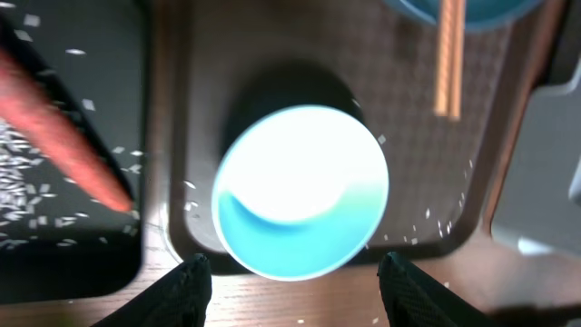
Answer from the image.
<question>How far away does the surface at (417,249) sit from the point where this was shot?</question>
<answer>About 11.7 in.</answer>
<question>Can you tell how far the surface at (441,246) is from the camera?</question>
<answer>I'd say 12.0 in.</answer>
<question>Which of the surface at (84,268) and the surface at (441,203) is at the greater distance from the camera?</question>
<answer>It would be the surface at (441,203).</answer>
